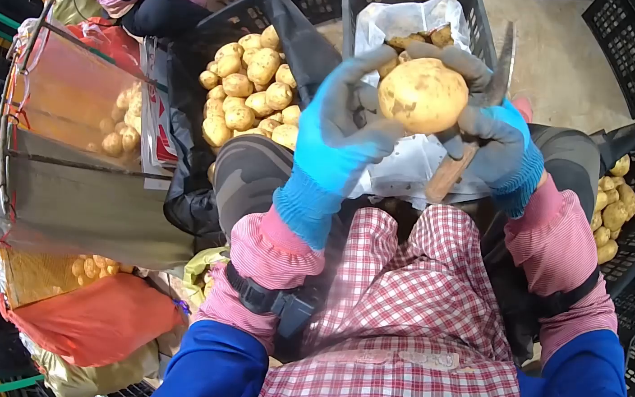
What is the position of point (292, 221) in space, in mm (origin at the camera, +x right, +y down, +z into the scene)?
(-23, 21, 258)

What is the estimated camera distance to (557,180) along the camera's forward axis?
252mm

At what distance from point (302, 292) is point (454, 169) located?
0.207 metres

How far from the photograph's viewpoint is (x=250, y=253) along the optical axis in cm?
29.3

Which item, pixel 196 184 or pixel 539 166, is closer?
pixel 539 166

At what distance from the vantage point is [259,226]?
0.291 metres

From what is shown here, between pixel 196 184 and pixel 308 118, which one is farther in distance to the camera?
pixel 196 184

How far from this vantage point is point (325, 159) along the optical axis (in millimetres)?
229

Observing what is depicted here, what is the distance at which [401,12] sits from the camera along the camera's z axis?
20.39 inches

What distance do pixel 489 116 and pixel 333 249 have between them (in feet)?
0.902

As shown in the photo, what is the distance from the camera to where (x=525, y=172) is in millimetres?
212

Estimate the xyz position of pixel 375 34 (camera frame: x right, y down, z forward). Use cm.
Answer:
(12.9, -37.0, 53.9)

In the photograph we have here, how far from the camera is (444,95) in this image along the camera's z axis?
6.97 inches

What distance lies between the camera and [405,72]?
189mm

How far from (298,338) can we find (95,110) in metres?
0.935

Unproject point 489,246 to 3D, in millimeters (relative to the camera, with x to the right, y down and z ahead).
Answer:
(251, 77, 349)

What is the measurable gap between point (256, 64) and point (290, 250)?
1.687ft

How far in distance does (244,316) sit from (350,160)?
0.217 meters

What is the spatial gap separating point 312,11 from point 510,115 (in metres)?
0.778

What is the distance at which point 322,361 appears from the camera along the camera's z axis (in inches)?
9.49
